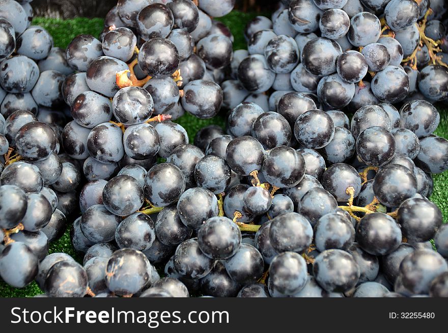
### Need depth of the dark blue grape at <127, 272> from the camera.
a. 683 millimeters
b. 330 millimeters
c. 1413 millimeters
b

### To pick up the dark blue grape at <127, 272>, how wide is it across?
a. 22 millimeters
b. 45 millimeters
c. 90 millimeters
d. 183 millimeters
a

